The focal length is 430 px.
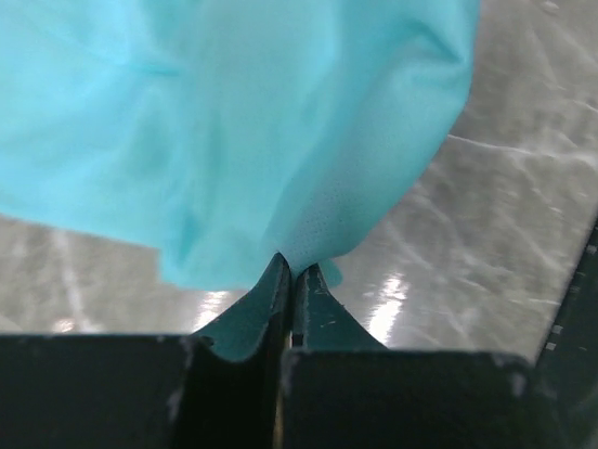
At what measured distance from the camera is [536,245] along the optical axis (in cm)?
25.1

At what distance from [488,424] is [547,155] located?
263mm

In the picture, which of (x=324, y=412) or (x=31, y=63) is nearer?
(x=324, y=412)

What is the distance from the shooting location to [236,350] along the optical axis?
0.07 meters

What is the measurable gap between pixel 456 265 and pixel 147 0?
239mm

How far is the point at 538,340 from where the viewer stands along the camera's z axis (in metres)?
0.25

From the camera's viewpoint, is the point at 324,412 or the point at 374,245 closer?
the point at 324,412

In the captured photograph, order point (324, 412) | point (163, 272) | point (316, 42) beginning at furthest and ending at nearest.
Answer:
point (163, 272), point (316, 42), point (324, 412)

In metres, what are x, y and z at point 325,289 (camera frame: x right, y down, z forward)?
(0.007, 0.017, 0.111)

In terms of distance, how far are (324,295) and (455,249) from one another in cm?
17.2

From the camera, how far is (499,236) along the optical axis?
0.826 ft

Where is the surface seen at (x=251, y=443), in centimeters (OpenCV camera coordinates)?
(-0.7, 3.3, 6.5)

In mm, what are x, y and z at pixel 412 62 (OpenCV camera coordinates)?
(62, -88, 225)

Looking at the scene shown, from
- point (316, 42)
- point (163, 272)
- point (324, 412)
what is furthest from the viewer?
point (163, 272)

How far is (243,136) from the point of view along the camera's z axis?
24.7 centimetres

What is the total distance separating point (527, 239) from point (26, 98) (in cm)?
31.3

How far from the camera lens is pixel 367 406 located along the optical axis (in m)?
0.03

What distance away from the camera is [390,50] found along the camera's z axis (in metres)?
0.23

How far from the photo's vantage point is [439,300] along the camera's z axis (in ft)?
0.84

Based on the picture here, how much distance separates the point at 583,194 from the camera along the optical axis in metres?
0.25

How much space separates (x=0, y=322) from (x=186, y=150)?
0.16 meters

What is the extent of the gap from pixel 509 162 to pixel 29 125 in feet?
0.95
